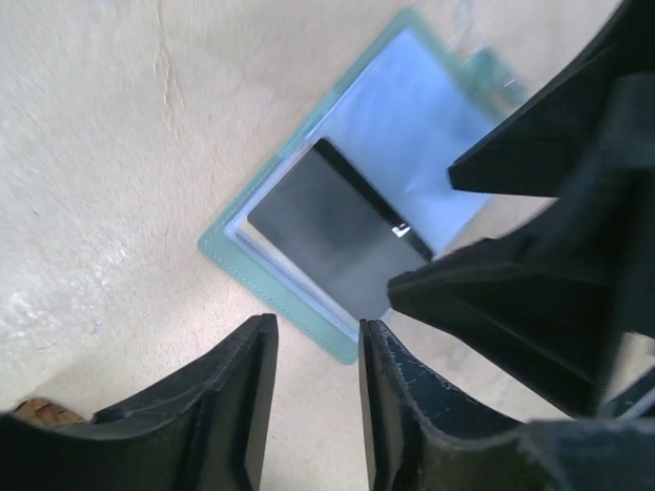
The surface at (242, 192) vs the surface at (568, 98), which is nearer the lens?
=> The nearer one is the surface at (568, 98).
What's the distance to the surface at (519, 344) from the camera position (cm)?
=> 14.5 centimetres.
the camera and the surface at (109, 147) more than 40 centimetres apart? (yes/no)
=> no
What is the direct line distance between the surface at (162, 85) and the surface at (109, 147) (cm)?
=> It's about 3.7 centimetres.
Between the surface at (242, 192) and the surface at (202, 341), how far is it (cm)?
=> Around 7.7 centimetres, point to point.
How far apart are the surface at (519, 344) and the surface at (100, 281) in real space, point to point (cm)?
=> Just about 18.4 centimetres.
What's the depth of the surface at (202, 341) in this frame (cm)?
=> Depth: 23.0 centimetres.
